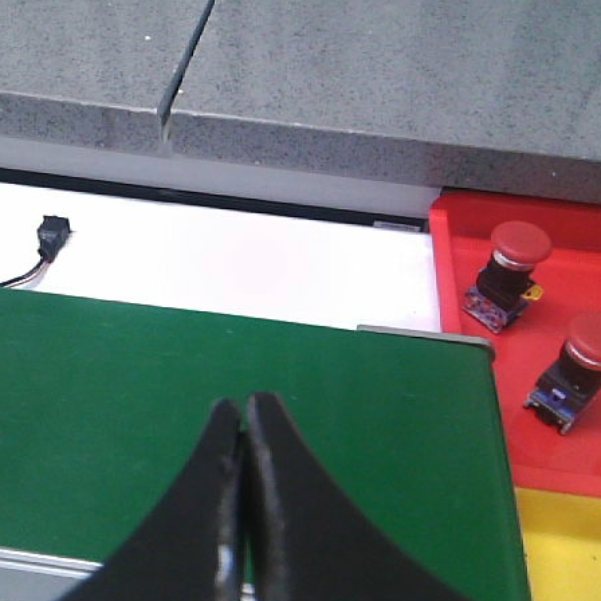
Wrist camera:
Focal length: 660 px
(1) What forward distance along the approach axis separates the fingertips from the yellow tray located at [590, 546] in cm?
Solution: 19.4cm
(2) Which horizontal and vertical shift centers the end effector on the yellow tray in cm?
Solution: 18.9cm right, 20.2cm down
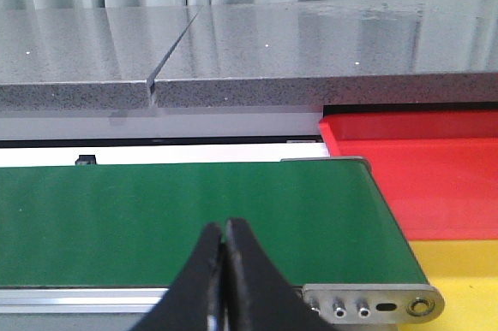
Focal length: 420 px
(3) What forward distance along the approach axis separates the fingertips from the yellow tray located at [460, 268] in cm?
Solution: 18.3cm
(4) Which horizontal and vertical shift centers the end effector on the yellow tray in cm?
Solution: 18.5cm right, 14.3cm down
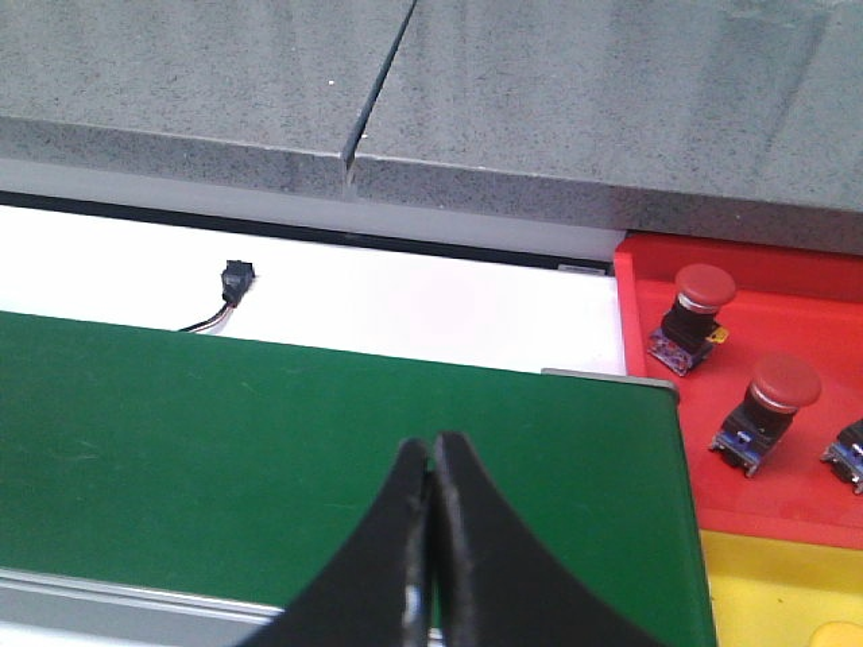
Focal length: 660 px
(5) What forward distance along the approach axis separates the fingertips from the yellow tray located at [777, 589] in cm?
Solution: 19.5cm
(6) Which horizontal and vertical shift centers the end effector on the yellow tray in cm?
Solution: 18.8cm right, 20.4cm down
